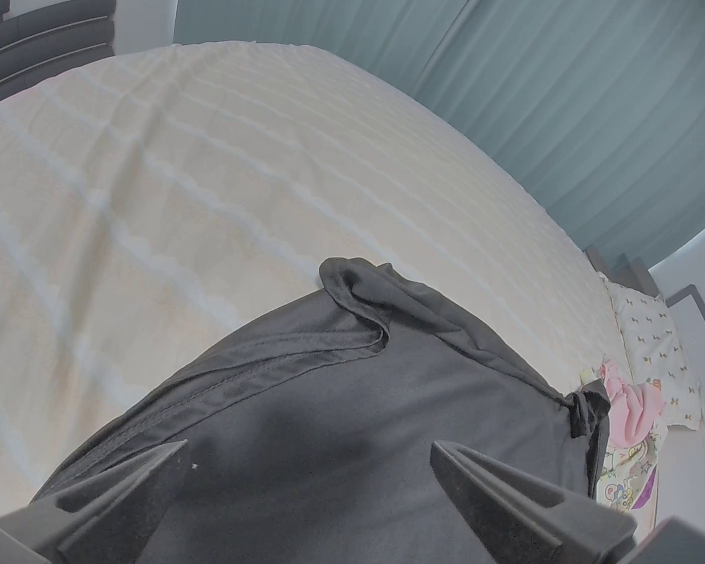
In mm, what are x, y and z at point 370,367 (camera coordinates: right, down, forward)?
(14, 62, 184)

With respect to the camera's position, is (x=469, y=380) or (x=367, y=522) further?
(x=469, y=380)

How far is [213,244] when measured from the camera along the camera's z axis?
7.14 inches

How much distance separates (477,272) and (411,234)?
11.3cm

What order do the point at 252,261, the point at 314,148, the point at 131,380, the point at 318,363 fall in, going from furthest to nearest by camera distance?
the point at 314,148 > the point at 252,261 > the point at 318,363 > the point at 131,380

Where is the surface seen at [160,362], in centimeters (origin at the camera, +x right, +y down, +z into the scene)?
(-11.0, 4.4, 12.1)

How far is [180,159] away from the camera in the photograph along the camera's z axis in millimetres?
215

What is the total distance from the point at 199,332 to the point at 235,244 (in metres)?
0.078

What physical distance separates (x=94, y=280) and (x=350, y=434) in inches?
7.86

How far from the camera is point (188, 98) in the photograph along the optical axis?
11.44 inches

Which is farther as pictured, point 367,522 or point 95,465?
point 367,522

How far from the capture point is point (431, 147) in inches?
23.32

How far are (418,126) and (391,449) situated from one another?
76.4 cm

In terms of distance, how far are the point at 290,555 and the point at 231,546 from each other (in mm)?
33

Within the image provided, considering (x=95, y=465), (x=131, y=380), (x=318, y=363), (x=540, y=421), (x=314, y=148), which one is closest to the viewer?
(x=95, y=465)

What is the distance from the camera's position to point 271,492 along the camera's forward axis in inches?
4.26

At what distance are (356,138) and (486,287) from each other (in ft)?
0.991

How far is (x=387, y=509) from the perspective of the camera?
132mm

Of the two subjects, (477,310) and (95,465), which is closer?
(95,465)

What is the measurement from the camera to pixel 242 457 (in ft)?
0.369

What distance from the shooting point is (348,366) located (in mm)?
177

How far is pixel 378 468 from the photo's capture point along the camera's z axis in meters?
0.145

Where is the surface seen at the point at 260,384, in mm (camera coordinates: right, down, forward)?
(-54, 61, 141)
